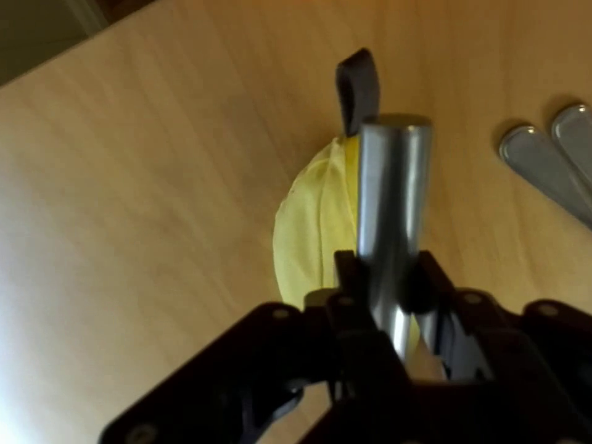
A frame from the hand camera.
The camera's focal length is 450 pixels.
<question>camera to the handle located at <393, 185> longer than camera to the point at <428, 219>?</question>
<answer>Nope</answer>
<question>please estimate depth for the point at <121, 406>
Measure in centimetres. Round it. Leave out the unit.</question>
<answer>40</answer>
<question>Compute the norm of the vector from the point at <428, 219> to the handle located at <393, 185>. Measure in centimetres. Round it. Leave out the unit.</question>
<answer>15</answer>
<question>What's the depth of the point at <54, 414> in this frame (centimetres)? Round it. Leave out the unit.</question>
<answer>42</answer>
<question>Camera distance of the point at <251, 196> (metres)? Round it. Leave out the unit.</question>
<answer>0.29</answer>
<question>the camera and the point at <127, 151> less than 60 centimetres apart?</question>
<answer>Yep</answer>
